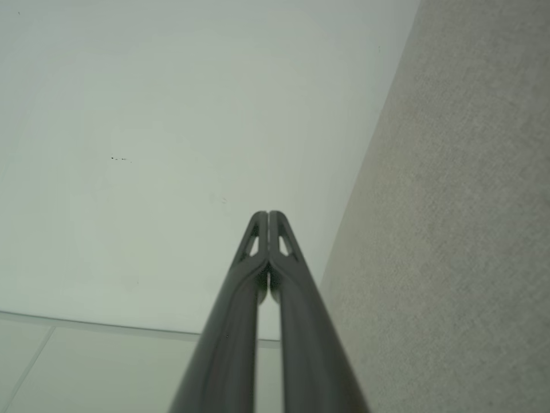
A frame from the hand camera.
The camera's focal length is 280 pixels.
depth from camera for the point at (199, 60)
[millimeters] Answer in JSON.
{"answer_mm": 517}
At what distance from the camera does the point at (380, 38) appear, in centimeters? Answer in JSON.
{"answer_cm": 48.6}
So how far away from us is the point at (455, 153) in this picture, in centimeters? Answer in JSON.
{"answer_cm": 20.6}
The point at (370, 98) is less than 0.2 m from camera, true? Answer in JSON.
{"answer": false}
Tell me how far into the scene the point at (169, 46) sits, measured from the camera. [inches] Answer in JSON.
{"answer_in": 19.8}
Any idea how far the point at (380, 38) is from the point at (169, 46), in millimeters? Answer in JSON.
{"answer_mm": 378}
